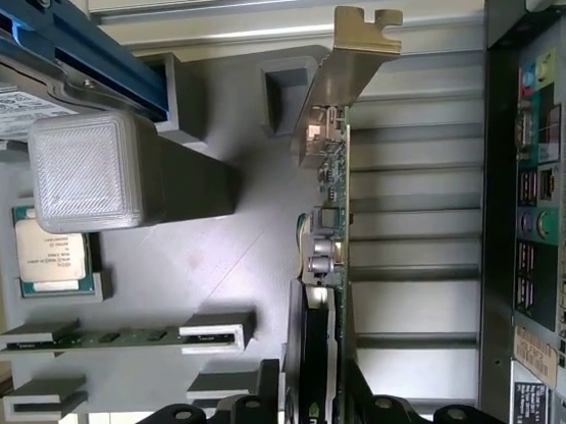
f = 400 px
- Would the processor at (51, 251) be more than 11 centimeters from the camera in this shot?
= yes
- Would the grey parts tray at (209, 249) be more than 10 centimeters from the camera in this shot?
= yes
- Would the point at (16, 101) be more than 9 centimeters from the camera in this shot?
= yes
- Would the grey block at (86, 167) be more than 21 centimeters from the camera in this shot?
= no
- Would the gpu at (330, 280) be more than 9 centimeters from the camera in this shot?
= yes
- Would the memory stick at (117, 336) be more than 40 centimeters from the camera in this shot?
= no
